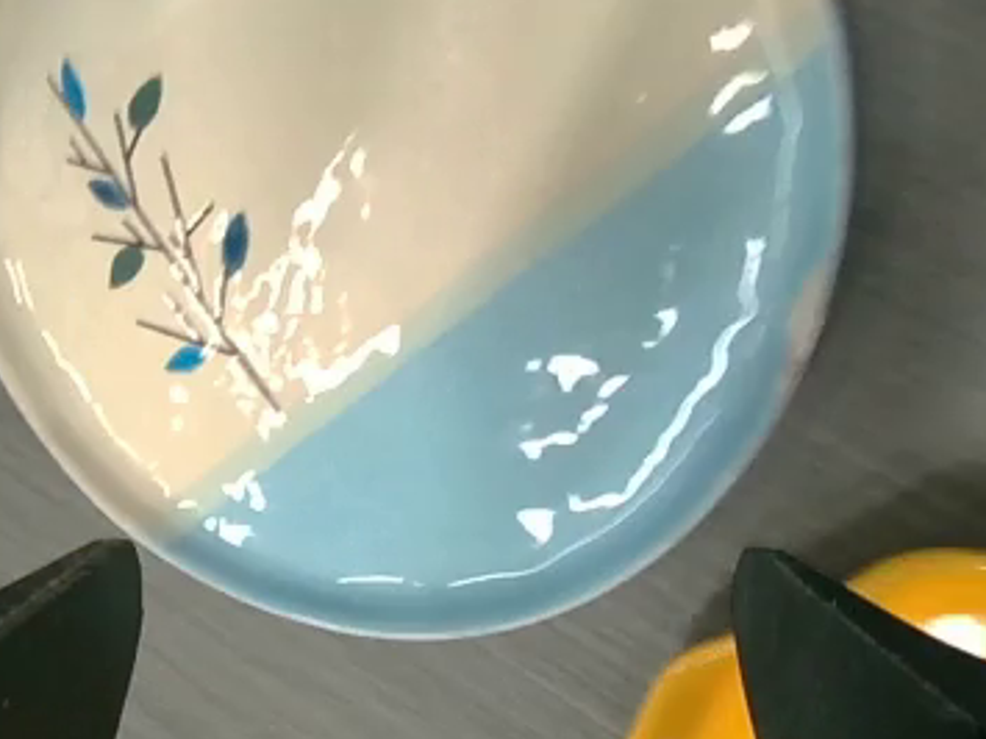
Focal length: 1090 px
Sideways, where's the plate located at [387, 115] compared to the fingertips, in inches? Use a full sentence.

The lateral offset of the plate located at [387, 115] from the gripper fingertips is 0.4 inches to the left.

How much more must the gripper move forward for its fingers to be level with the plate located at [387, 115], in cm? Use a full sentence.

Depth-wise, along the approach, the plate located at [387, 115] lies in front of the fingers by 10.6 centimetres.

